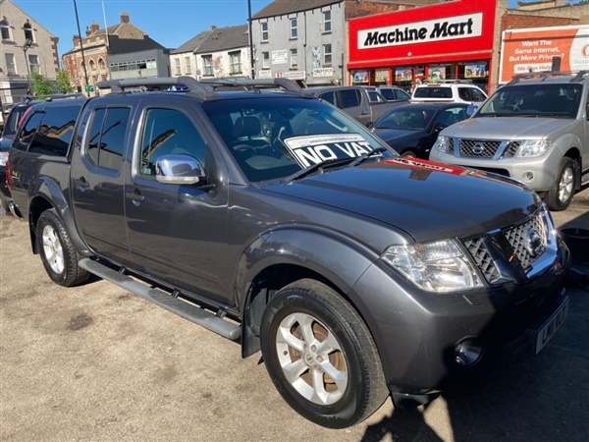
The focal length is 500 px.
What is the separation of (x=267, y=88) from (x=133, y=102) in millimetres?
1232

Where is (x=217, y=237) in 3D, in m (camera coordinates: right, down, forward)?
(-0.49, 0.10, 3.16)

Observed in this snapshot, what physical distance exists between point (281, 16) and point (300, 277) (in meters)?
40.1

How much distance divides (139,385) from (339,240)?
181 centimetres

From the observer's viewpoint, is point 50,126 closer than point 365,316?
No

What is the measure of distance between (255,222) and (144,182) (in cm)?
117

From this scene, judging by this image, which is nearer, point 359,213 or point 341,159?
point 359,213

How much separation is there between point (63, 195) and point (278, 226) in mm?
2818

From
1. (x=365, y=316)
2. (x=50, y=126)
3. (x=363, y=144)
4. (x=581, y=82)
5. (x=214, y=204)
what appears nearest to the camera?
(x=365, y=316)

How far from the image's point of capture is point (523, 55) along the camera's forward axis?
84.4 feet

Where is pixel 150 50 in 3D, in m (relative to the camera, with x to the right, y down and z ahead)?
(-15.52, -18.38, 53.75)

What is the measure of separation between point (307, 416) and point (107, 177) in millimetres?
2482

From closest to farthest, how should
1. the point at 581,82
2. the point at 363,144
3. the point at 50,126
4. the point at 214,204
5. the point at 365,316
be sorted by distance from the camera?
the point at 365,316, the point at 214,204, the point at 363,144, the point at 50,126, the point at 581,82

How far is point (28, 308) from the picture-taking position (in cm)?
468

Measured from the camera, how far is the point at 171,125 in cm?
364

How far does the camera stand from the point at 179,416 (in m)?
2.98

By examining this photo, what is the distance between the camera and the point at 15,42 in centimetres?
5359

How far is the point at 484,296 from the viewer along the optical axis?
7.73 feet

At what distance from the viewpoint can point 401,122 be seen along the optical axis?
9.96 m

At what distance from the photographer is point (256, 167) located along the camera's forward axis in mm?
3215

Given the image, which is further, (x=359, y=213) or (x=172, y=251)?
(x=172, y=251)

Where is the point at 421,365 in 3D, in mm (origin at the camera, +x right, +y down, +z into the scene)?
(592, 675, 2320)

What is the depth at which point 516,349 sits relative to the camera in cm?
247
